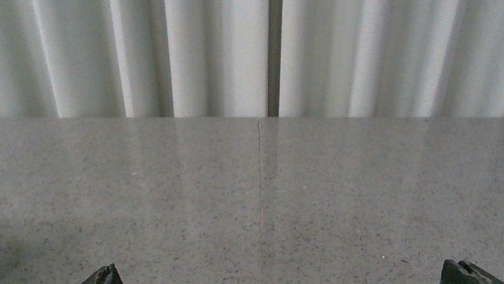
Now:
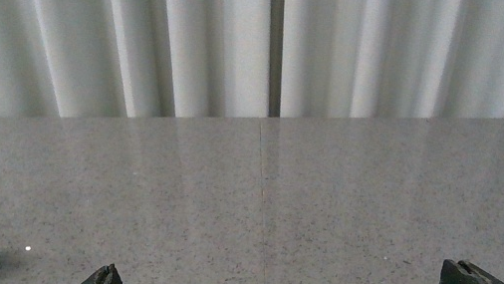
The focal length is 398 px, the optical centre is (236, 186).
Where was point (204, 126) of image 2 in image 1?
[203, 125]
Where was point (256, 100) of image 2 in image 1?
[255, 99]
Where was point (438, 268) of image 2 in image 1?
[437, 267]
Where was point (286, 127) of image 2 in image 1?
[285, 126]
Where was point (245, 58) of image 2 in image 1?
[244, 58]
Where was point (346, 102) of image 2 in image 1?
[344, 101]
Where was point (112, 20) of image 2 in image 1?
[110, 20]
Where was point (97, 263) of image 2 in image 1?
[95, 263]
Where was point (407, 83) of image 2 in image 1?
[406, 82]
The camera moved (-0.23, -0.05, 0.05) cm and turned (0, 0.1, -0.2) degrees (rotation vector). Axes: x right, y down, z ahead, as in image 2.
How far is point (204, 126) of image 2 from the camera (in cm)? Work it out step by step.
In image 1: (203, 125)
Lens distortion: small
Corrected for the turn = (203, 125) rotated by (0, -0.1, 0.2) degrees = (203, 125)
Parallax in x = 203 − 204 = -1 px, too small to triangulate
Depth ≈ 64.0 cm
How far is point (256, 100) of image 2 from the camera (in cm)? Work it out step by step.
In image 1: (255, 99)
Lens distortion: small
Corrected for the turn = (255, 99) rotated by (0, -0.1, 0.2) degrees = (255, 99)
Parallax in x = 255 − 256 = -1 px, too small to triangulate
Depth ≈ 67.4 cm
